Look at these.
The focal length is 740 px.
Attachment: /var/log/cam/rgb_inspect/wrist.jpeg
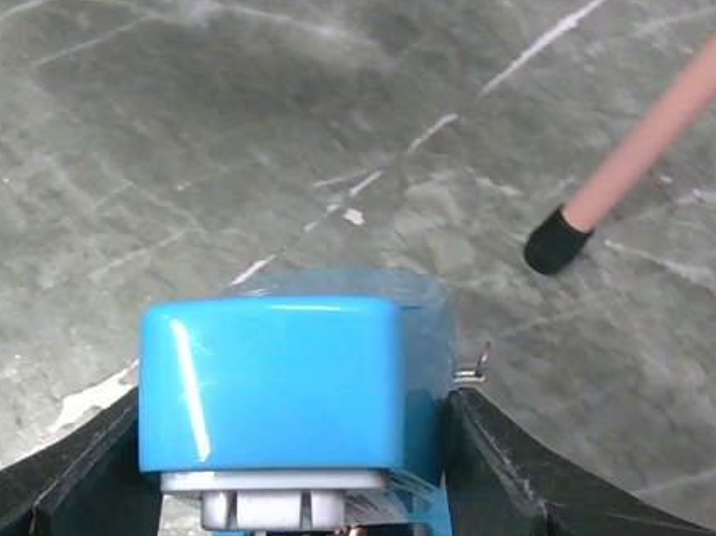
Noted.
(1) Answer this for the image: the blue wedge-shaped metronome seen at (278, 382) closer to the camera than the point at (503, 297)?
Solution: yes
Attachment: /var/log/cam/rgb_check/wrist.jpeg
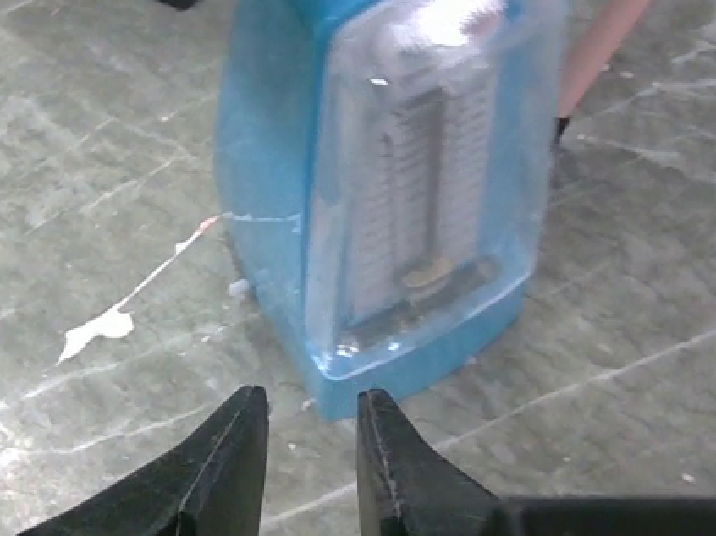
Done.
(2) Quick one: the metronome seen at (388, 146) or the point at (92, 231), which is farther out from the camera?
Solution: point at (92, 231)
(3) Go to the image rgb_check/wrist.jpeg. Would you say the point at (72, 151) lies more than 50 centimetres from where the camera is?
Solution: no
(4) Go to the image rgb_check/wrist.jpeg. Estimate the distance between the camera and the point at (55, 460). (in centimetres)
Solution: 28.6
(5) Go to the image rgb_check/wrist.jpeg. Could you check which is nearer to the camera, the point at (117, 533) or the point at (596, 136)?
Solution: point at (117, 533)
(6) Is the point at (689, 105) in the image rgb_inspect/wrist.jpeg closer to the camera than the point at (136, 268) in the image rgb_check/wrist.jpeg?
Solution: yes
